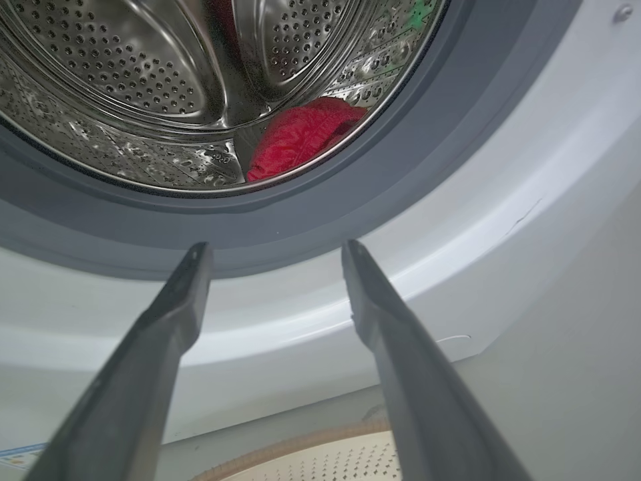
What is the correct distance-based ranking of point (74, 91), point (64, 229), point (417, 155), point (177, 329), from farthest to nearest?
1. point (74, 91)
2. point (417, 155)
3. point (64, 229)
4. point (177, 329)

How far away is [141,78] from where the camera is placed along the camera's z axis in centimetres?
45.9

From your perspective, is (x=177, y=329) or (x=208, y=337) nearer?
(x=177, y=329)

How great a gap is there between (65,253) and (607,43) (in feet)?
1.063

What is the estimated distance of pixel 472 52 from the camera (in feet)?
0.650

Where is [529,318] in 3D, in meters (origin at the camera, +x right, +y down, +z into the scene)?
(0.349, 0.132, 0.592)

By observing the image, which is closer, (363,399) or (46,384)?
(46,384)

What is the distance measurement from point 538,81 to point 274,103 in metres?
0.431

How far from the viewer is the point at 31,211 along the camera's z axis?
151mm

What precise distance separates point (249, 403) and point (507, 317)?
31.8 cm

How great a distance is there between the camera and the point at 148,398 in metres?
0.065

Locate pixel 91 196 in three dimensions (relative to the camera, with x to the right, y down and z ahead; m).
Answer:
(-0.156, -0.030, 0.208)

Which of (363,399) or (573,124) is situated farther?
(363,399)

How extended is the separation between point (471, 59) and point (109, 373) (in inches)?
9.15

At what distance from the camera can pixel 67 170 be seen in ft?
0.684

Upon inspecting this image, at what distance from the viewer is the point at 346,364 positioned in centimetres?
36.6

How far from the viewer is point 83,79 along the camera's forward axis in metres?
0.433

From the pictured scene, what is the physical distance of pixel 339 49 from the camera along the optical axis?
0.514 meters

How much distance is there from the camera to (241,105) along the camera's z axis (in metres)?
0.536

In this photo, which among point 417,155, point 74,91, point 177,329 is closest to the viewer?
point 177,329

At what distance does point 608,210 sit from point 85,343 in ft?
1.399

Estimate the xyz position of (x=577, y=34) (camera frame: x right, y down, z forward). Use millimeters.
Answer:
(136, -109, 180)

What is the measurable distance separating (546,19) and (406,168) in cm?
9.9
